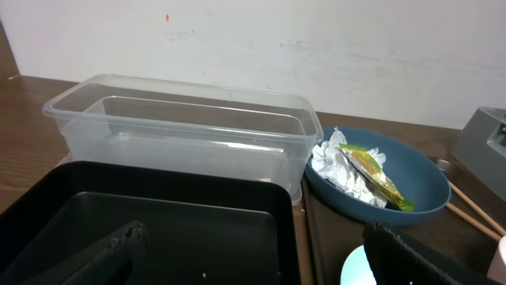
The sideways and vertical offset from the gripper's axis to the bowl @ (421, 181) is 25 centimeters right and 15 centimeters down.
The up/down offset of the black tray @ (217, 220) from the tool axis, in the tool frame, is 14 centimeters down.
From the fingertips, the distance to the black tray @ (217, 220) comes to 22 centimeters.
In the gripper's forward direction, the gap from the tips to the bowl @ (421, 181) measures 25 centimeters.
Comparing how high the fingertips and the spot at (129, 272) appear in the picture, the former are higher.
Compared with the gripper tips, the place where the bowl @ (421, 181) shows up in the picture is higher.
